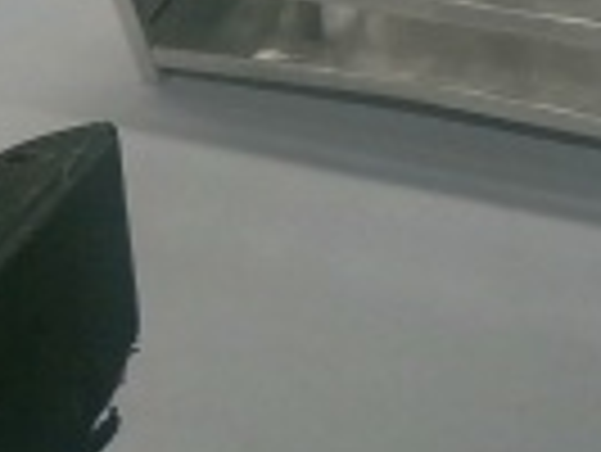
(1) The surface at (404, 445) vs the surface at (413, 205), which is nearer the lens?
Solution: the surface at (404, 445)
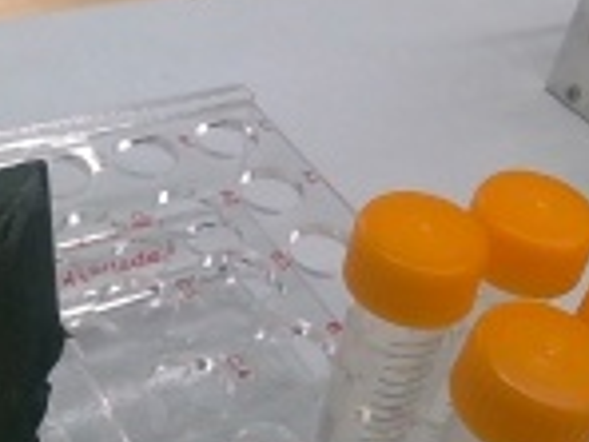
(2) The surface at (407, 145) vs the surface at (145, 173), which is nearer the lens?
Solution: the surface at (145, 173)
